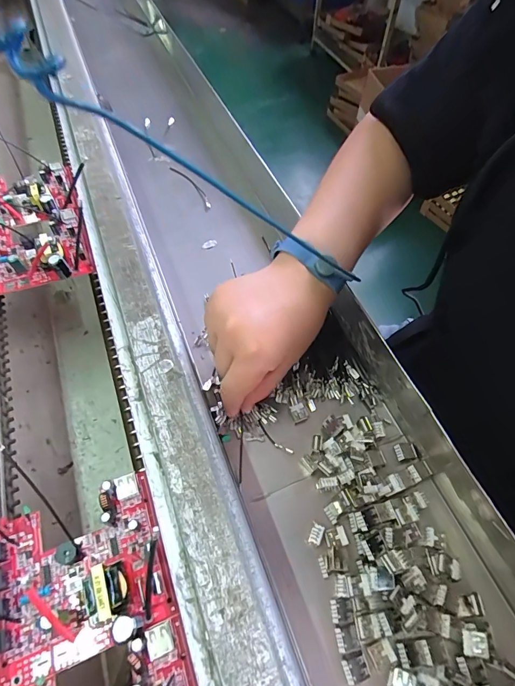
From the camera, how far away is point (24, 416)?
1.277 feet

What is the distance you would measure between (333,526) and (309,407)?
9.5 centimetres

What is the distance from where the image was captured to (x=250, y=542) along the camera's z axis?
23.6 cm

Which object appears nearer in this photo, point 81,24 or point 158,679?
point 158,679

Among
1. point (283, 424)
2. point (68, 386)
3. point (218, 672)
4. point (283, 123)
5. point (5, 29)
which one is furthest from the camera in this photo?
point (283, 123)

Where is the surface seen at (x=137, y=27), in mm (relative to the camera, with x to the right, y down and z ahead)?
(-231, -610, 747)

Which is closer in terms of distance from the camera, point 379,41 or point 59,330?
point 59,330

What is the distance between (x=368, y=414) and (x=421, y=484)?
67mm

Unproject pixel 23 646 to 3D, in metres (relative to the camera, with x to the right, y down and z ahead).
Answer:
(-0.125, 0.163, 0.217)

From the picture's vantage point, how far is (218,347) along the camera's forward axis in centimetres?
28.7

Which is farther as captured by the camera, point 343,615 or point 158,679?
point 343,615

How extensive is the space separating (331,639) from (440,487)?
0.13 metres

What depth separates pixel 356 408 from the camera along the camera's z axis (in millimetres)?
343

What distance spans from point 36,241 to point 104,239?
67 millimetres

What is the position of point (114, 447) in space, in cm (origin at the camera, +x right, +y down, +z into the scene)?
(-13.5, 9.9, 37.7)

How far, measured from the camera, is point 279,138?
1.64 m

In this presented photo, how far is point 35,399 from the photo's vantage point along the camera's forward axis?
400 mm

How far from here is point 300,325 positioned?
285 millimetres

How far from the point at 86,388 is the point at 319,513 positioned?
10.27 inches

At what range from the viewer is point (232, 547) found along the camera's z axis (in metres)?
0.23

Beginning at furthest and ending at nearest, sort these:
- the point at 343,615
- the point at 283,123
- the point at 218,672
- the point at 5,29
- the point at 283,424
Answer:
the point at 283,123
the point at 5,29
the point at 283,424
the point at 343,615
the point at 218,672

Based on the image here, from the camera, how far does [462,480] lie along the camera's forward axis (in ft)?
1.00

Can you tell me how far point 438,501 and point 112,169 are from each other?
442mm
